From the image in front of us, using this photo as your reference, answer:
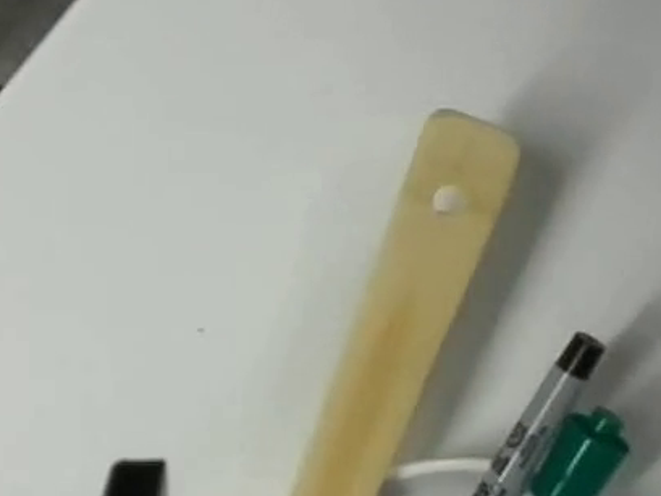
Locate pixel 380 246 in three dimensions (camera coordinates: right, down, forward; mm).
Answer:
(12, 0, 296)

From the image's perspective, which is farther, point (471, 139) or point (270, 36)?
point (270, 36)

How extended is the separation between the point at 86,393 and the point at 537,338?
0.128m

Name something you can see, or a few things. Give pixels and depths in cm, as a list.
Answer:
- green cap (582,467): 31.6 cm
- wooden spatula (375,374): 30.2 cm

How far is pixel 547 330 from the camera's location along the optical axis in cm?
33.5

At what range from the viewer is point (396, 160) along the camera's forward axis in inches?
12.77

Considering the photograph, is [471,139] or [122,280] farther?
[122,280]

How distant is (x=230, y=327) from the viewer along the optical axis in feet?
1.080

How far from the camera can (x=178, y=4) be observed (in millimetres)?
313

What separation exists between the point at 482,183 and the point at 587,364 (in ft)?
0.196

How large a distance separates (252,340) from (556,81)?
10.8cm

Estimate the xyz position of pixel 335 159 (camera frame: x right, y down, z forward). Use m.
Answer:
(0.001, -0.024, 0.323)

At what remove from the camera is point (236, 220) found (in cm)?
32.4

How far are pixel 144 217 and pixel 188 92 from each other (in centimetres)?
3.5

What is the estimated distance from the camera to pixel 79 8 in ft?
1.024

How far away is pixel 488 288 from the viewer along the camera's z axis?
33.2 centimetres

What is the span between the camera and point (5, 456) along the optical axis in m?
0.332
